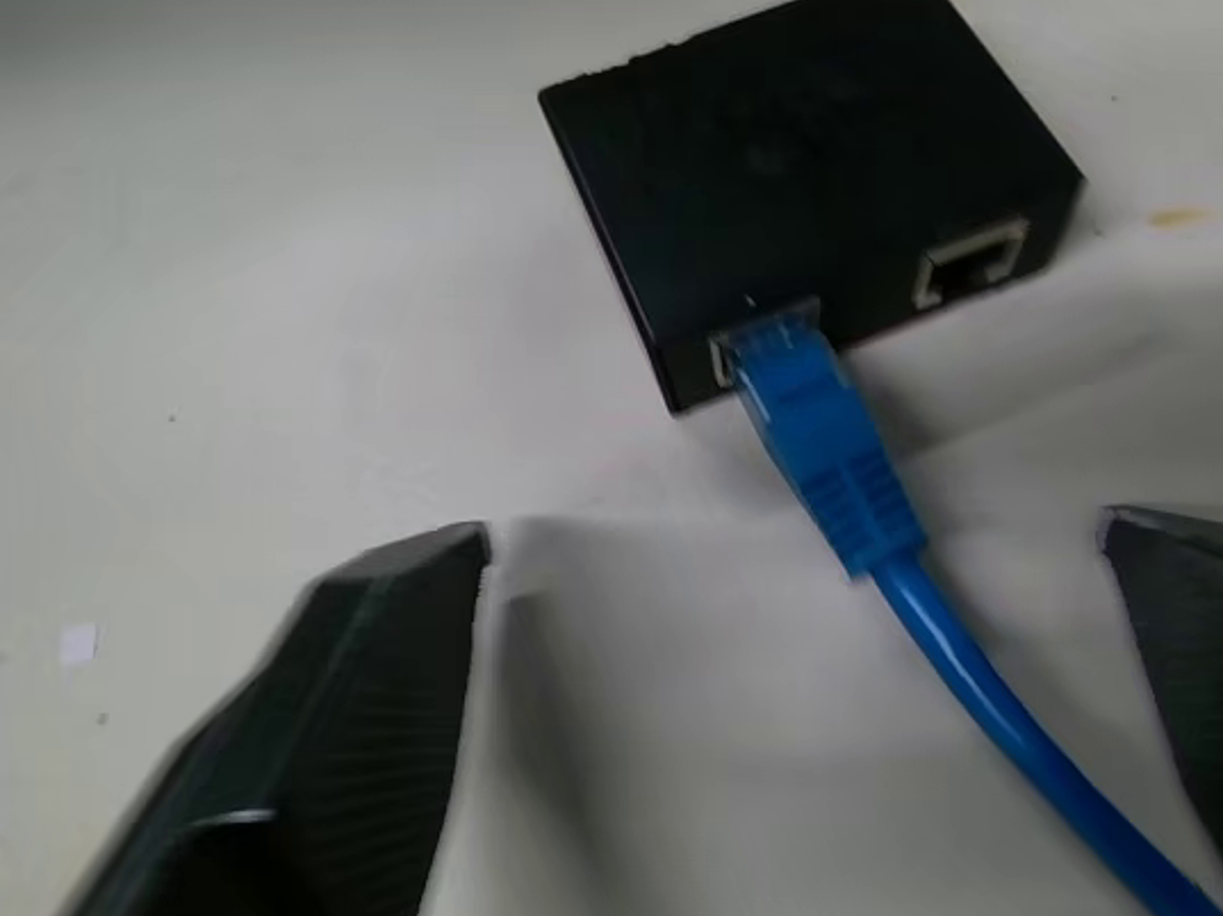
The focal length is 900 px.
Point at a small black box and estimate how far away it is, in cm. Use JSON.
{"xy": [832, 151], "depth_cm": 10.4}
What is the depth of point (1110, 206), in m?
0.12
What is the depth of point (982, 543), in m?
0.10
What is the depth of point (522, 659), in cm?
10.3
